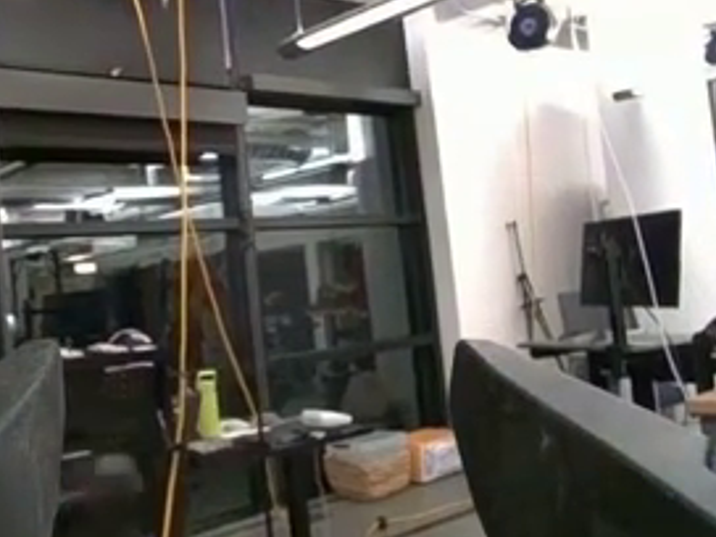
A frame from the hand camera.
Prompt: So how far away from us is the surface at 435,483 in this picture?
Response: 5.487 m, roughly.

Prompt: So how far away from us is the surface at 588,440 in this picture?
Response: 0.083 m, roughly.

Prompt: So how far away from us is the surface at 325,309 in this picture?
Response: 5.237 m, roughly.

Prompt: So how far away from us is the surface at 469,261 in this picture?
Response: 5.623 m, roughly.

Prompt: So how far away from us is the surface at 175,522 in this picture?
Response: 2.781 m, roughly.

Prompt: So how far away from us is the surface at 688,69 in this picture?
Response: 5.144 m, roughly.

